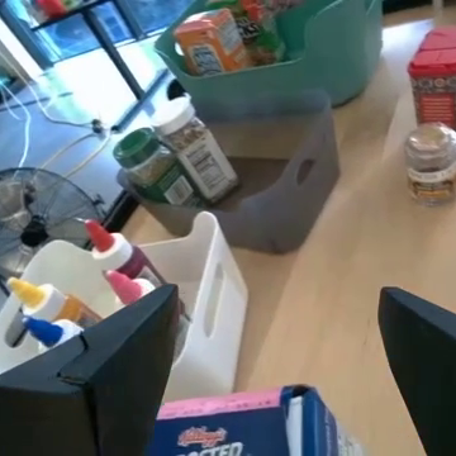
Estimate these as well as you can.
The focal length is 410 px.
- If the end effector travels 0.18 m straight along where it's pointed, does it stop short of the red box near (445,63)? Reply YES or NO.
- YES.
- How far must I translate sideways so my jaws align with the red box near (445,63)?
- To line the gripper up with the red box near (445,63), it needs to move 0.153 m to the right.
